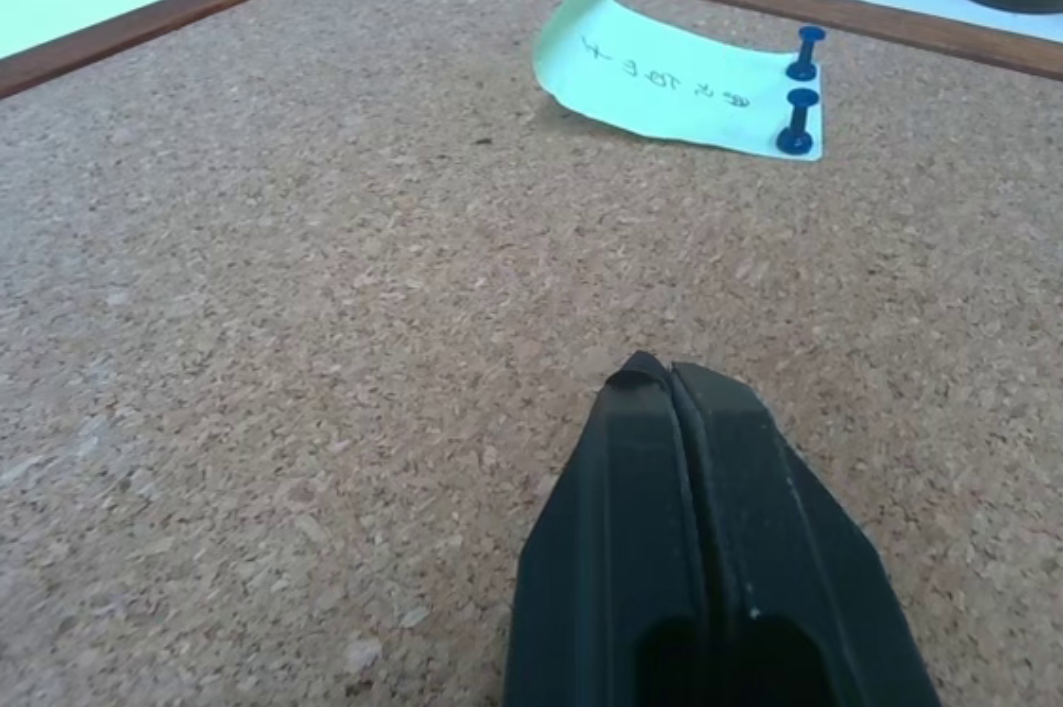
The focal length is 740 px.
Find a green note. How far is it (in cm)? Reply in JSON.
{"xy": [662, 63], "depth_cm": 20.6}
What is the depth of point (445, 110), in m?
0.194
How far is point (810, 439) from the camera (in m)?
0.119
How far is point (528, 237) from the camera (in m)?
0.156
